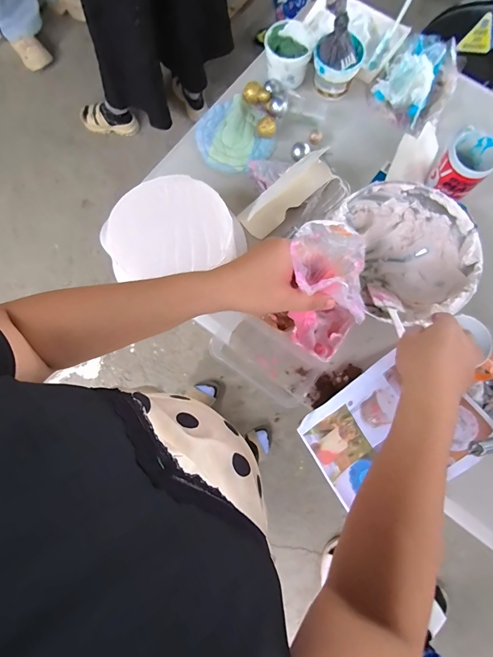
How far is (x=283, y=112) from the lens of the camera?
0.65 m

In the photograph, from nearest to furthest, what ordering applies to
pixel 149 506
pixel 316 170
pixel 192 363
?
1. pixel 149 506
2. pixel 316 170
3. pixel 192 363

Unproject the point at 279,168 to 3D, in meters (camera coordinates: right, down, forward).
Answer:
(0.061, -0.300, 0.632)

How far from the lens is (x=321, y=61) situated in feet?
2.04

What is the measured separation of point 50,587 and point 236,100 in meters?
0.79

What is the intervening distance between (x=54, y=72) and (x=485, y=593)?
9.144ft

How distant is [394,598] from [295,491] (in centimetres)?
99.1

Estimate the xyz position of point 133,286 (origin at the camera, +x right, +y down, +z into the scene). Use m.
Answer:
(-0.110, -0.041, 0.329)

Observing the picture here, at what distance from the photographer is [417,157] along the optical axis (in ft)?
2.08

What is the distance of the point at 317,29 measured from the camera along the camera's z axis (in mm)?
702

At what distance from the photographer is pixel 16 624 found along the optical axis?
0.15m

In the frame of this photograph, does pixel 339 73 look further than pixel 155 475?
Yes

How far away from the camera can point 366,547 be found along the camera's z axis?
0.959 feet

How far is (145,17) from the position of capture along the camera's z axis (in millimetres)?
999

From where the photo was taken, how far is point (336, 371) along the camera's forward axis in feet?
1.89

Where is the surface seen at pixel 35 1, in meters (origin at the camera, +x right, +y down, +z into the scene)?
(-0.942, -1.459, 1.502)

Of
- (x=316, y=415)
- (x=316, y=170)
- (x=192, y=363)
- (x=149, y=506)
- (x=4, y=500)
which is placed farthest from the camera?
(x=192, y=363)

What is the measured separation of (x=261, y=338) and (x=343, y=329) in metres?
0.14

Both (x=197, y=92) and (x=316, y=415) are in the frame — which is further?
(x=197, y=92)

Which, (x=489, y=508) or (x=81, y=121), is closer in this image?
(x=489, y=508)

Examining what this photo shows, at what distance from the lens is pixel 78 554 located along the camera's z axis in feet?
0.59

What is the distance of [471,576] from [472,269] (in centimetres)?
118.0

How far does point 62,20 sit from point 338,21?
177.1cm
